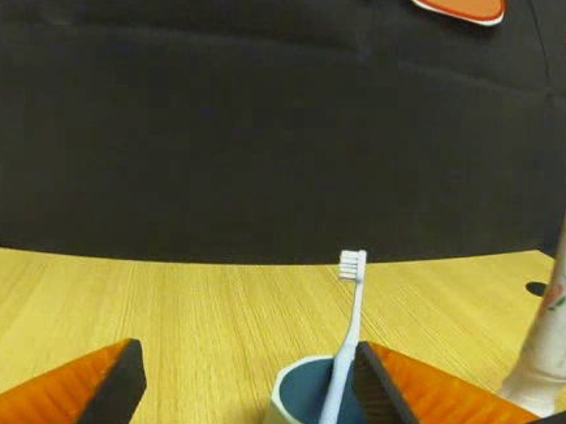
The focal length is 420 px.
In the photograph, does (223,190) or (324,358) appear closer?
(324,358)

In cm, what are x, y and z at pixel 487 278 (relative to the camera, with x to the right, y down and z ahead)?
(32.0, 12.5, 59.2)

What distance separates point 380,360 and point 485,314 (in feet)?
1.45

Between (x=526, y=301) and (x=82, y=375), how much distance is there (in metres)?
0.60

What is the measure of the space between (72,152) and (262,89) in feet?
0.79

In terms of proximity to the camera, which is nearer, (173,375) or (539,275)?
(173,375)

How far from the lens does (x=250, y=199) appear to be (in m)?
0.52

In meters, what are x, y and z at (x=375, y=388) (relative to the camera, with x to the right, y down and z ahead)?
(0.031, 0.066, 0.123)

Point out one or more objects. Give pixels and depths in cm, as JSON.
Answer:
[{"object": "desk", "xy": [5, 318], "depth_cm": 35.8}]

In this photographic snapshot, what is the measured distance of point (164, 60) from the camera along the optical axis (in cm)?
42.0

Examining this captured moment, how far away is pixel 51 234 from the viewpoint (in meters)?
0.48

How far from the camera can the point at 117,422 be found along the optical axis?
0.360 feet

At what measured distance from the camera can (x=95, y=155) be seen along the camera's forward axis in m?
0.45

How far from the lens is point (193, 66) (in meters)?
0.43

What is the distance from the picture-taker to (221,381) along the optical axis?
1.146ft

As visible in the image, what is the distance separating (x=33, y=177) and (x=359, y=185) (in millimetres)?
420

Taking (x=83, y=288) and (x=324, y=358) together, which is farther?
(x=83, y=288)

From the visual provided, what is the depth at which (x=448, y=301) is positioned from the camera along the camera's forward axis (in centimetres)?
52.3
